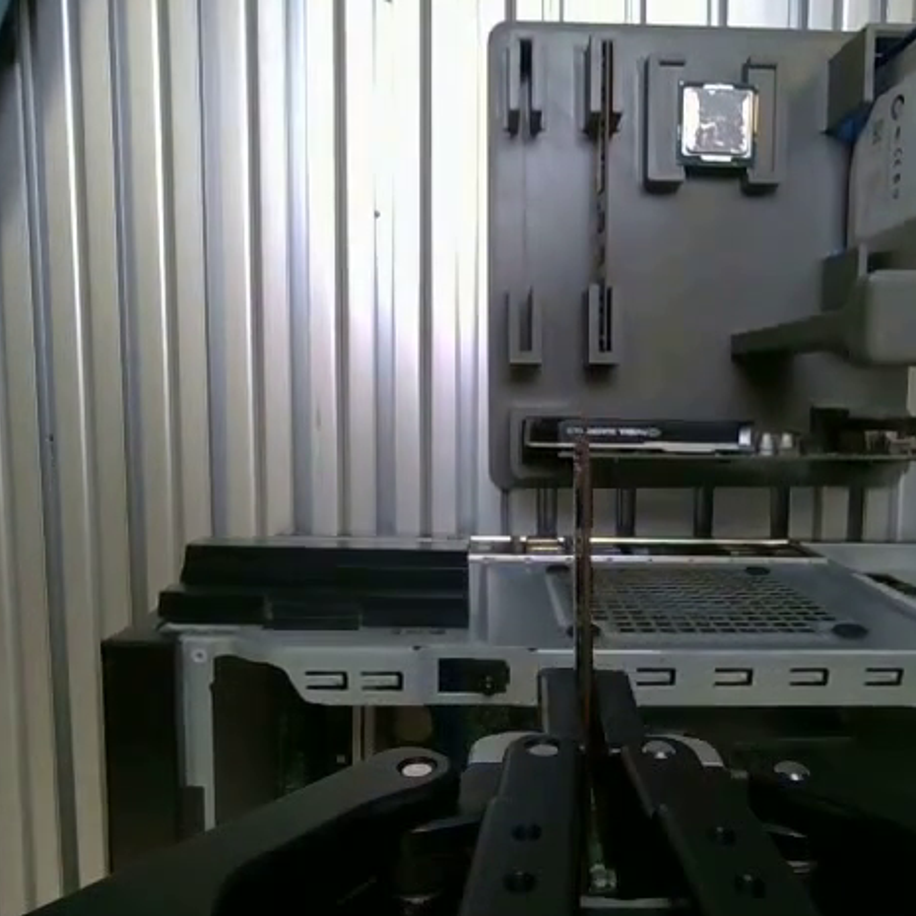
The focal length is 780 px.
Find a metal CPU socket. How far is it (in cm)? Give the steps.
Position in the image: (716, 109)
Edge pixels: (718, 83), (718, 164)
Size in the image = 164 - 83 = 81 px
Real size: about 3.5 cm
Distance = focal length * real size / size in the image = 780 * 3.5 / 81 = 33.7 cm
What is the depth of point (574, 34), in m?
0.352
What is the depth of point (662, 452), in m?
0.303
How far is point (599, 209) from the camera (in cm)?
35.8
